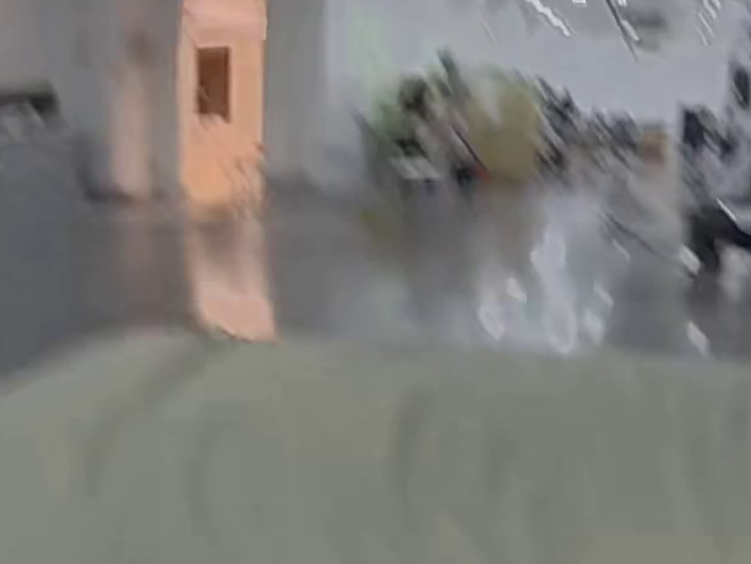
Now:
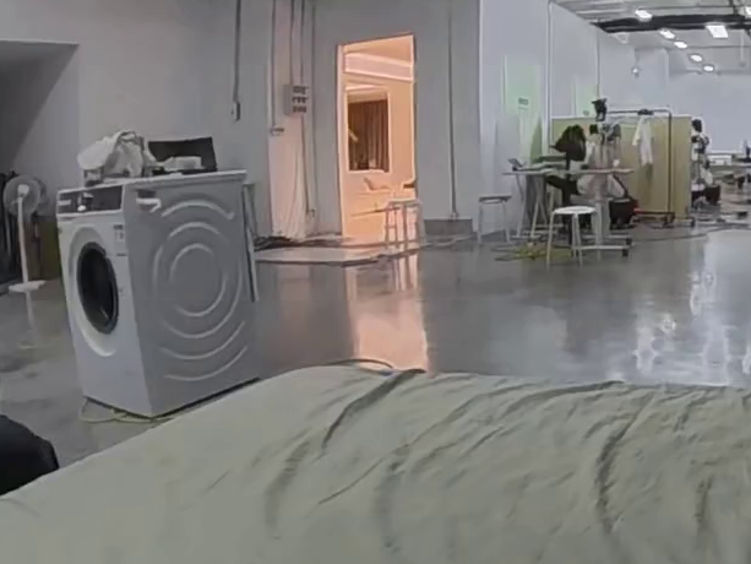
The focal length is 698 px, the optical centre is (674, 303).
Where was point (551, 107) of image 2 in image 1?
[400, 62]
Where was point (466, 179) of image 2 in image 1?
[311, 136]
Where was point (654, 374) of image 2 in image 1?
[498, 339]
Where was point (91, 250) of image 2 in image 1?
out of view
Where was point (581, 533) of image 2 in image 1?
[378, 497]
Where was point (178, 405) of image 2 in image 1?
[10, 373]
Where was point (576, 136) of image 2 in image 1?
[423, 94]
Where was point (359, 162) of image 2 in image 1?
[203, 115]
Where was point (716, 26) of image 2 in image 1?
out of view
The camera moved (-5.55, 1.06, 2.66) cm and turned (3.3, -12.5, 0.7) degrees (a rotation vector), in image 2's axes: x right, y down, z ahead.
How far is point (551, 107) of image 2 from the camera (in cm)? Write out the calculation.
In image 1: (400, 62)
Lens distortion: too large to triangulate
Depth by eye ≈ 758.1 cm
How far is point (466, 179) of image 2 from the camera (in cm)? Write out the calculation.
In image 1: (311, 136)
Lens distortion: too large to triangulate
Depth by eye ≈ 683.3 cm
